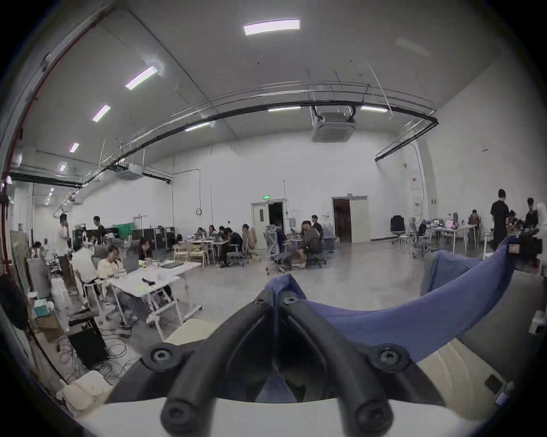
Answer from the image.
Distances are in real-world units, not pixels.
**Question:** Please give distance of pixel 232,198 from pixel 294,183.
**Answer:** Approximately 2.88 meters.

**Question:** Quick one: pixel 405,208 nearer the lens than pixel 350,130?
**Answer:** No.

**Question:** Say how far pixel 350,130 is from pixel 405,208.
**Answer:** Approximately 5.64 meters.

